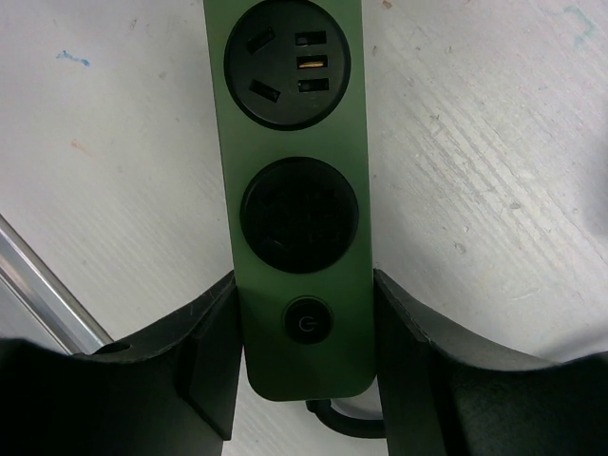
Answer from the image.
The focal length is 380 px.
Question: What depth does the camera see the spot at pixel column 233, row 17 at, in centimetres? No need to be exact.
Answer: around 11 cm

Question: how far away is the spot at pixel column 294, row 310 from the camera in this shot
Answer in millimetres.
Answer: around 124 mm

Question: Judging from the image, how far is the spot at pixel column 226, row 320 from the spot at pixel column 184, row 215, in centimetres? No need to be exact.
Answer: around 7 cm

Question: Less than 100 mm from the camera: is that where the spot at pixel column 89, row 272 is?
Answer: nope

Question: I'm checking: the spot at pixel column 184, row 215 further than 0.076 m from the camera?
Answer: yep

